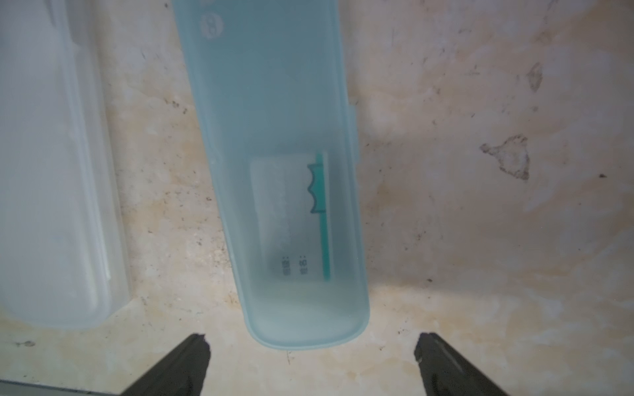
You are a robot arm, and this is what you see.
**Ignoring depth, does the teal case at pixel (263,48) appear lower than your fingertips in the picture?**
no

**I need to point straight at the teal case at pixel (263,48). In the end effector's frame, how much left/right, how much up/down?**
left by 26 mm, up by 104 mm

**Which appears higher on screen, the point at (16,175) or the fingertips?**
the point at (16,175)

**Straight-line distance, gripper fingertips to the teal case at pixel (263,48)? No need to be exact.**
126 mm

